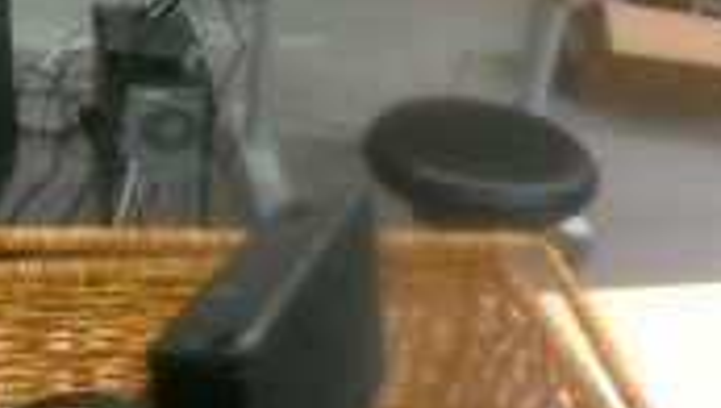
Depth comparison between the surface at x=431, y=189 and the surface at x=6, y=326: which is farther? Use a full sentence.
As for the surface at x=431, y=189 and the surface at x=6, y=326, the farther away is the surface at x=431, y=189.

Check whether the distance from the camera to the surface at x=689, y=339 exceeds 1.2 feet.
yes

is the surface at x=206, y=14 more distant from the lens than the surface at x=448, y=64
yes

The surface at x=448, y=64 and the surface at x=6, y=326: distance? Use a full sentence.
distance from the surface at x=448, y=64 to the surface at x=6, y=326 is roughly 5.9 feet

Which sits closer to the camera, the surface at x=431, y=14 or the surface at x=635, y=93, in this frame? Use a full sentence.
In the comparison between the surface at x=431, y=14 and the surface at x=635, y=93, the closer to the camera is the surface at x=431, y=14.

